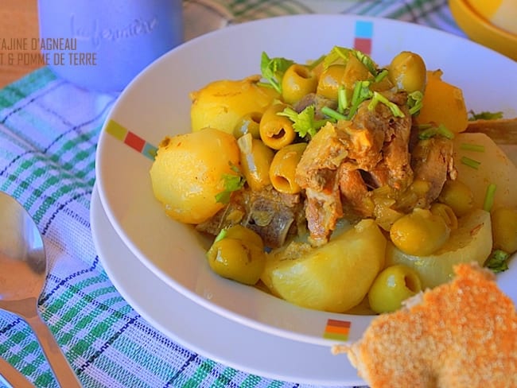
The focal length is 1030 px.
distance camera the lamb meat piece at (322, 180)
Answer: Depth: 450 millimeters.
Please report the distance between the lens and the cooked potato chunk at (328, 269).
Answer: I'd say 445 millimeters.
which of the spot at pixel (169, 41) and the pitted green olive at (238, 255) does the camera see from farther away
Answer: the spot at pixel (169, 41)
